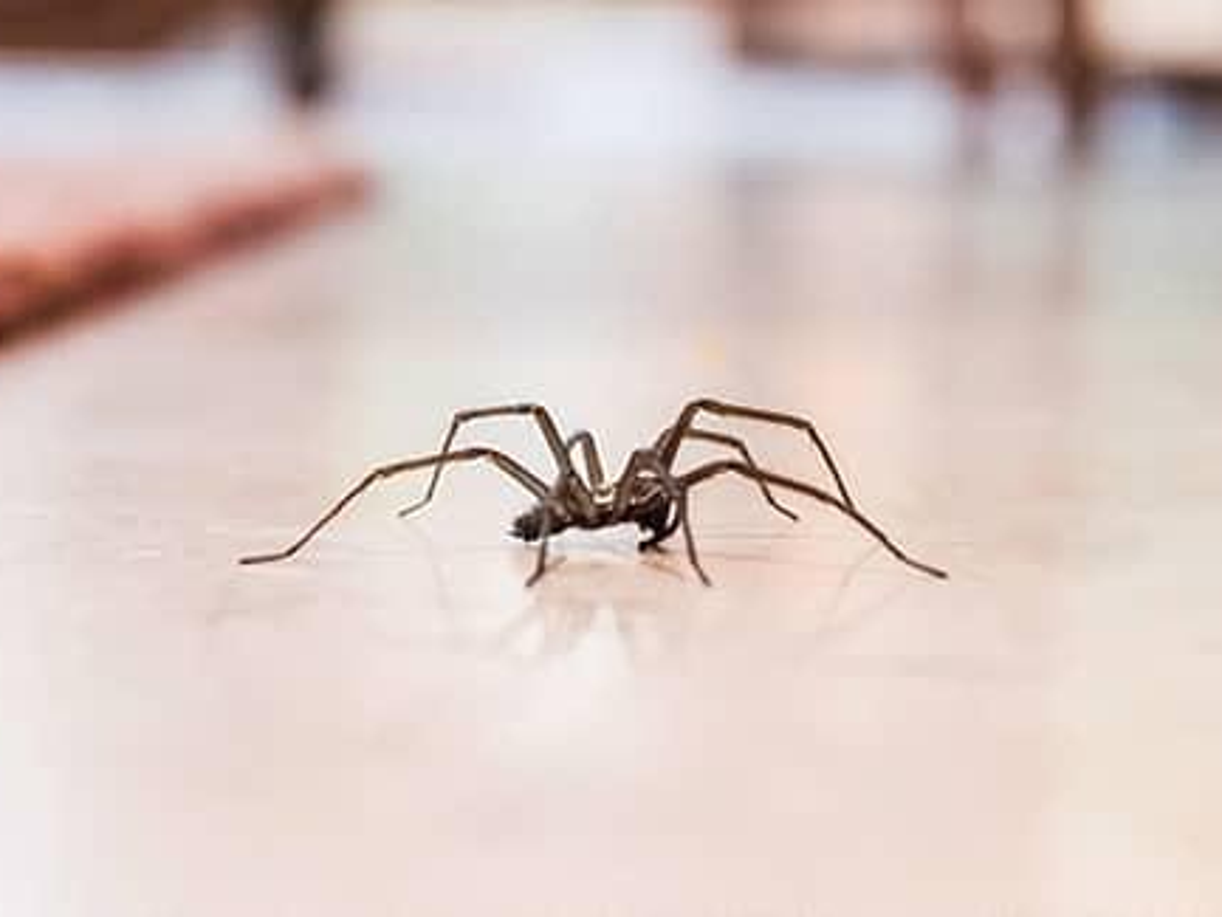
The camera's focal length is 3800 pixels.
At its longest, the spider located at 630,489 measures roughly 65 millimetres.
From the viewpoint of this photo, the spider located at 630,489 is 350 millimetres away.
